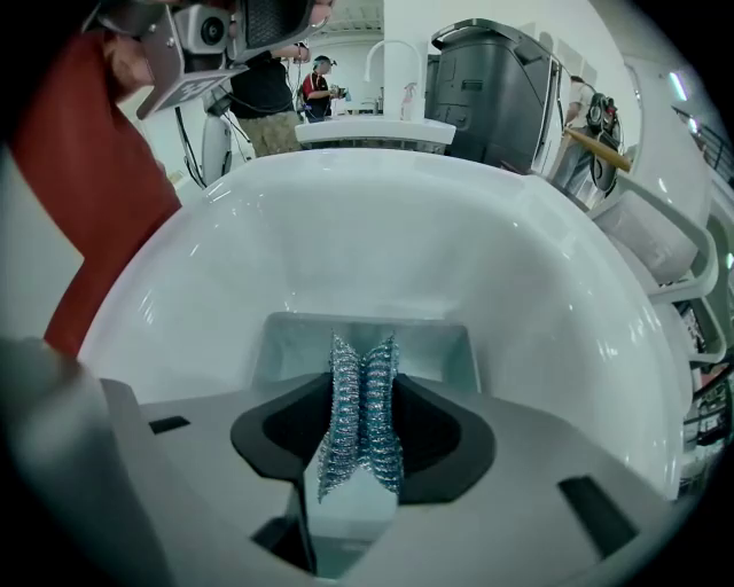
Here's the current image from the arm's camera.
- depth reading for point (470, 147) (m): 0.588
